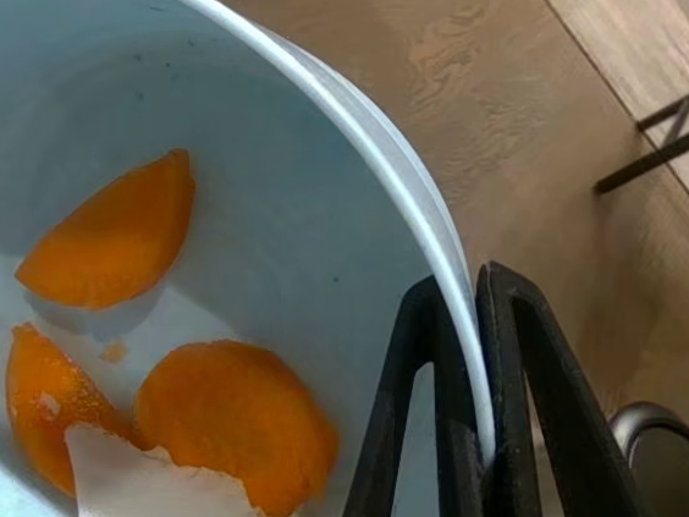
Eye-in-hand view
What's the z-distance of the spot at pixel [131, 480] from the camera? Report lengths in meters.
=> Roughly 0.155 m.
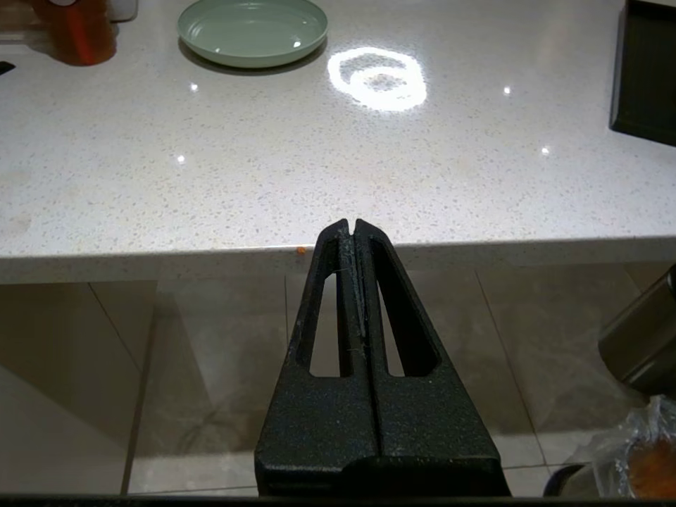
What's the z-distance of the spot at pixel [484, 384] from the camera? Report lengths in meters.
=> Roughly 1.268 m.
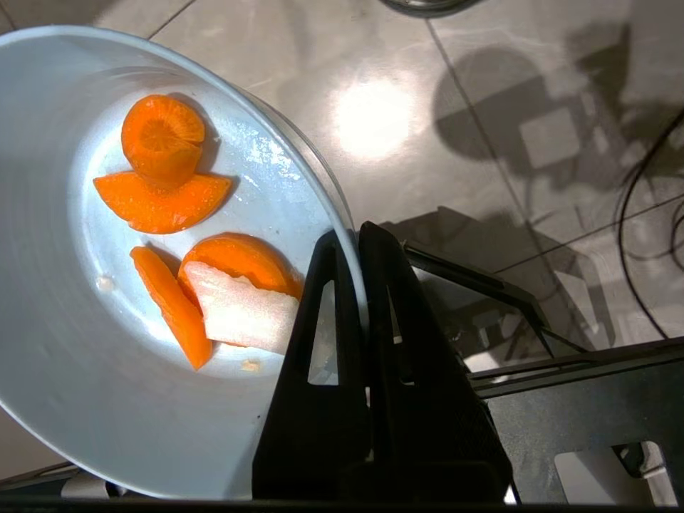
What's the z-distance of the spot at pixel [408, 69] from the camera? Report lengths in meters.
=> Roughly 0.677 m.
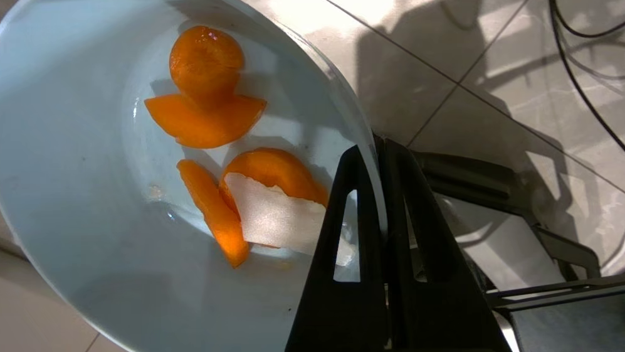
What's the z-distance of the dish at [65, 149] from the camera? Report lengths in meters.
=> Roughly 0.126 m.
